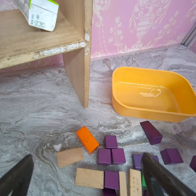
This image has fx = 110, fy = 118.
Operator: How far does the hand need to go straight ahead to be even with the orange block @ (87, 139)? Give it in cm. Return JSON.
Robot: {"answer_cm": 14.0}
